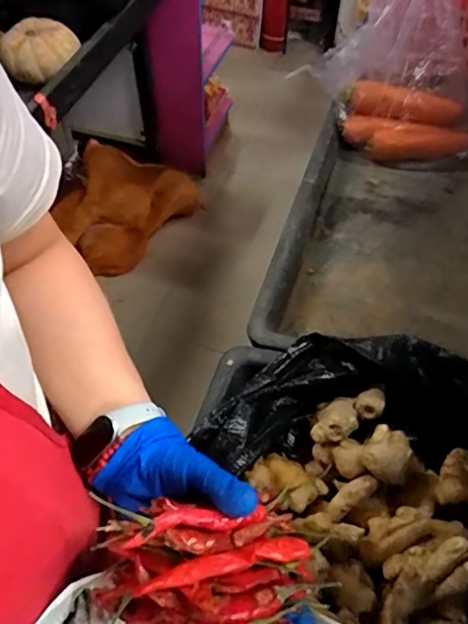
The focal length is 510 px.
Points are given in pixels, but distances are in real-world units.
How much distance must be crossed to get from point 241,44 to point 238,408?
2.07 meters

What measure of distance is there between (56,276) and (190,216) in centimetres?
144.7

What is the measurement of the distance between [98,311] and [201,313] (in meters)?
1.24

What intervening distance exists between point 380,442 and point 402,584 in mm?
132

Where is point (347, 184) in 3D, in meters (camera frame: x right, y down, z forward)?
(0.214, -0.241, 0.950)

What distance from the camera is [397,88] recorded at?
873 mm

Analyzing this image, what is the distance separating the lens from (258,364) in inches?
25.14

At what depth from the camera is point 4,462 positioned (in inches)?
9.16

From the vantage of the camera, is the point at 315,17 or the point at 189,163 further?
the point at 315,17

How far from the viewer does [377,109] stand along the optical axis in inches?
37.21

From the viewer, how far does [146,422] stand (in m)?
0.36

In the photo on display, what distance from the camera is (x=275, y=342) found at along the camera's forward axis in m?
0.66

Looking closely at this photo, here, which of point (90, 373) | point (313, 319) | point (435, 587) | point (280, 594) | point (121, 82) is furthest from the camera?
point (121, 82)

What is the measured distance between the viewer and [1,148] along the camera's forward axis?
249 mm

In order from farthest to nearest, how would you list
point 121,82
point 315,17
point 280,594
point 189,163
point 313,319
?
point 315,17 > point 189,163 > point 121,82 > point 313,319 > point 280,594

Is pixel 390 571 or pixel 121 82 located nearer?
pixel 390 571

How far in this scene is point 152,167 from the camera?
1669 mm

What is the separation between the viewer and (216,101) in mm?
1815

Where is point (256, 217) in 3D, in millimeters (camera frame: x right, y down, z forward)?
(78, -327, 1750)

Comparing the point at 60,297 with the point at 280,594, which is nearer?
the point at 280,594

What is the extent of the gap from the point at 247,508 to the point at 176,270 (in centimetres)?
147.5

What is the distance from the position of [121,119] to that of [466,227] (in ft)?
3.97

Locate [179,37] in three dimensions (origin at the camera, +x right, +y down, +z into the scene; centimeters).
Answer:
(-15.7, -80.4, 149.6)
